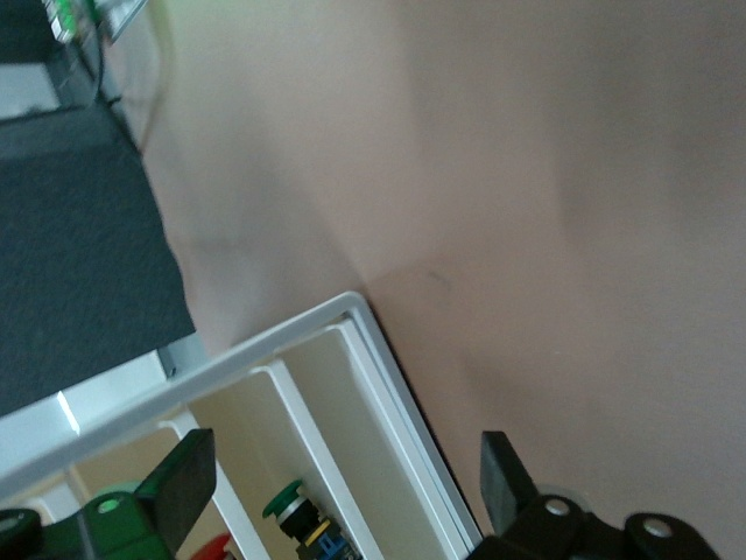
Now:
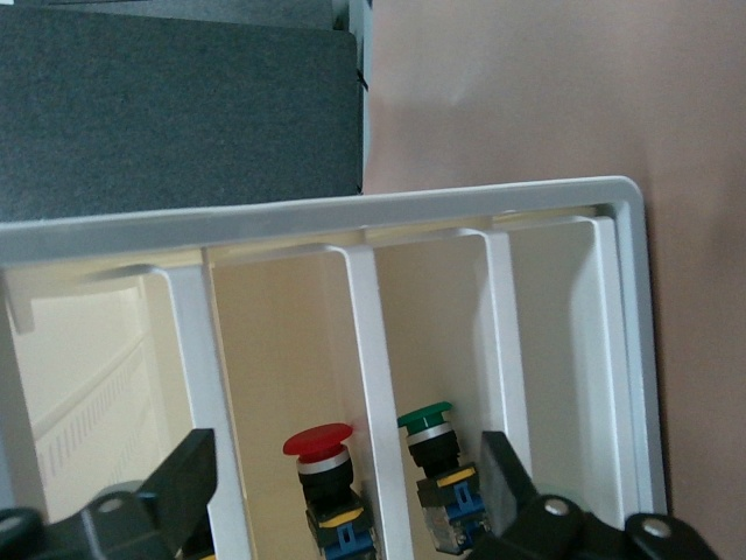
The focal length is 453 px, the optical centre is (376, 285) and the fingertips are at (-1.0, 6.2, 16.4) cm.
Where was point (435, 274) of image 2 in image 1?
[253, 394]
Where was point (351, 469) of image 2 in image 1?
out of view
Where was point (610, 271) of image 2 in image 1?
[362, 353]
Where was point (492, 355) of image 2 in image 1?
[304, 441]
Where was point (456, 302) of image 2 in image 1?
[272, 411]
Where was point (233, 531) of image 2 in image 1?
out of view
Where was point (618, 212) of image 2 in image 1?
[353, 314]
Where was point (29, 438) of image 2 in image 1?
out of view
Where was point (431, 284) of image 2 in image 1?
[253, 401]
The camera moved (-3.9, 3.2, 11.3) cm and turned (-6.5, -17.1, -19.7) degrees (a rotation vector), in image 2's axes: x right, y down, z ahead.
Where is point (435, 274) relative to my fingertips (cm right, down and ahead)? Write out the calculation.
In image 1: (253, 394)
Lens distortion: small
Corrected for the turn = (253, 394) rotated by (6.5, 17.1, 19.7) degrees = (371, 316)
Parallax in x = 371 - 435 = -64 px
Pixels from centre = 371 - 376 = -5 px
Depth = (focal length * move right - pixels from centre * move ahead) / parallax = (453 * (-3.9) - (-5) * 11.3) / (-64) = (-1766.7 - (-56.5)) / (-64) = -1710.2 / (-64) = 26.7 cm
Right of the camera = (x - centre x) * depth / focal length = (435 - 376) * 26.7 / 453 = 3.5 cm
Down from the camera = (y - centre y) * depth / focal length = (274 - 285) * 26.7 / 453 = -0.6 cm
Offset = (right, down, depth) - fingertips = (3.5, -0.6, 26.7) - (-1.0, 6.2, 16.4) = (4.5, -6.8, 10.3) cm
Would closing now pinch that exact spot? no
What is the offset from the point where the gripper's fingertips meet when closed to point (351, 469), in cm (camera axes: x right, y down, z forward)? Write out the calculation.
In image 1: out of view, so can't triangulate
Depth by eye ≈ 24.2 cm
Right of the camera = (x - centre x) * depth / focal length = (351 - 376) * 24.2 / 453 = -1.3 cm
Down from the camera = (y - centre y) * depth / focal length = (469 - 285) * 24.2 / 453 = 9.8 cm
Offset = (right, down, depth) - fingertips = (-1.3, 9.8, 24.2) - (-1.0, 6.2, 16.4) = (-0.3, 3.6, 7.8) cm
Would closing now pinch that exact spot? no
